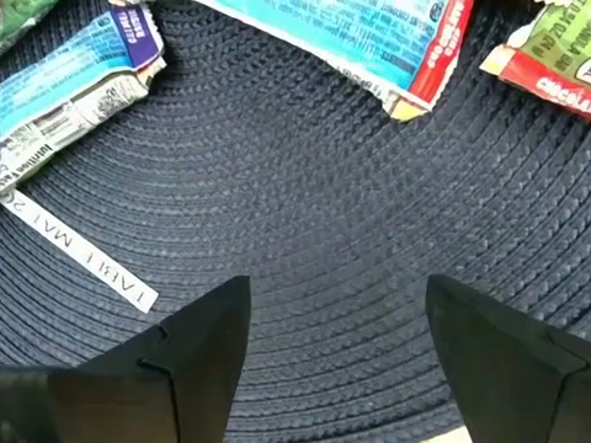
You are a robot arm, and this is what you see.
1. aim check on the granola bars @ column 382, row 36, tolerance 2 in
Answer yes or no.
No.
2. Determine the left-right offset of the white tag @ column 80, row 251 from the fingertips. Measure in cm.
10.0 cm left.
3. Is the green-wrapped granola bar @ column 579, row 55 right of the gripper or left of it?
Right.
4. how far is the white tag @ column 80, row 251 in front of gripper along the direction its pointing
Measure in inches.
1.9 in.
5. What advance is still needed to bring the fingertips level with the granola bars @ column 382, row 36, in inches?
1.5 in.
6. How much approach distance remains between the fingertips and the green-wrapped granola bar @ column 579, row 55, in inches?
1.2 in.
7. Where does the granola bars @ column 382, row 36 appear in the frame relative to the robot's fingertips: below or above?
Above.
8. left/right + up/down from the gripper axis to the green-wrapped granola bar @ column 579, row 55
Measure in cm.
7.1 cm right, then 6.3 cm up.
